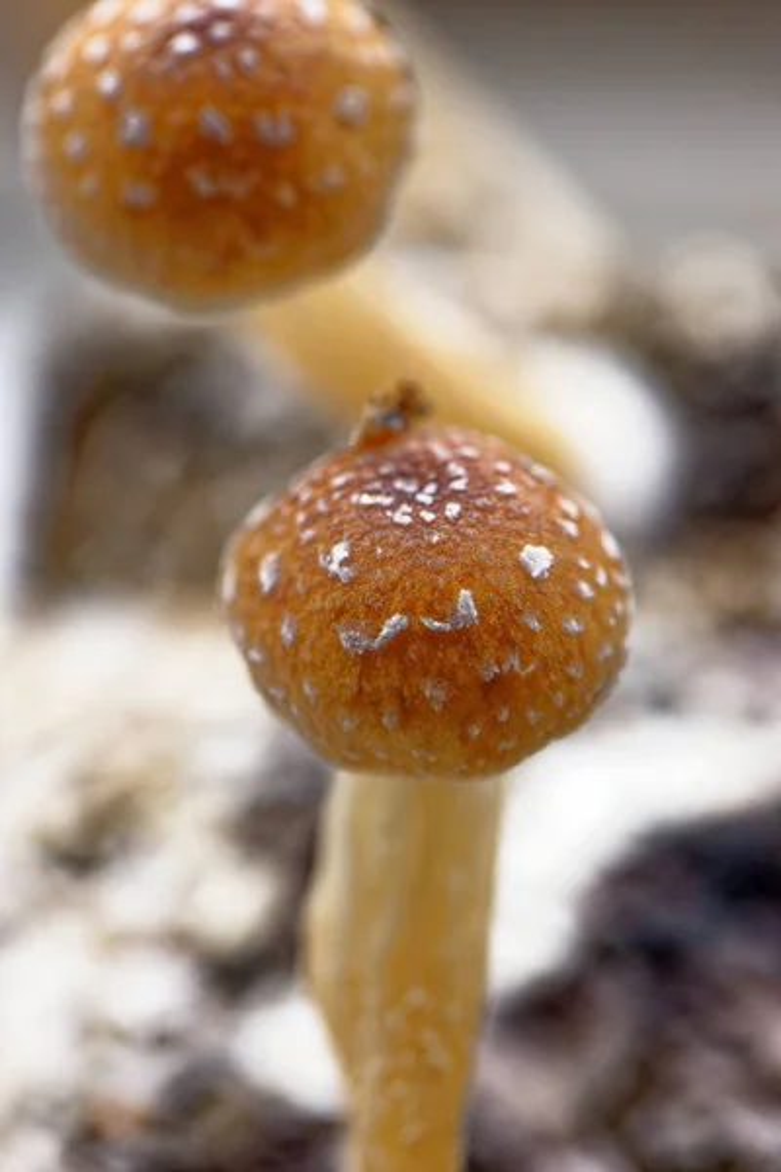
In three-dimensional space, how far apart are the small mushroom at (x=420, y=727) and the white speck on cap at (x=369, y=643)?
=> 0.1 inches
How far away does the curved stem at (x=405, y=958) sit from the point where this was shot?
=> 2.7 inches
Tell me the distance between the point at (x=51, y=192) and the curved stem at (x=405, y=958).
=> 1.0 inches
